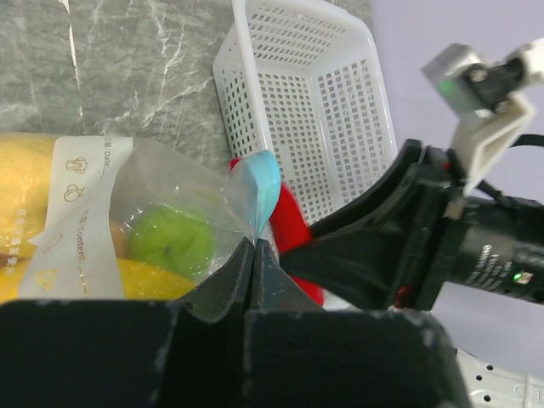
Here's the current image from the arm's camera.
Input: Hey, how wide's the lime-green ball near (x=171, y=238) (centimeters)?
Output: about 6.0 centimeters
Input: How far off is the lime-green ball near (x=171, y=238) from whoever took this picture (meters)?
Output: about 0.241 meters
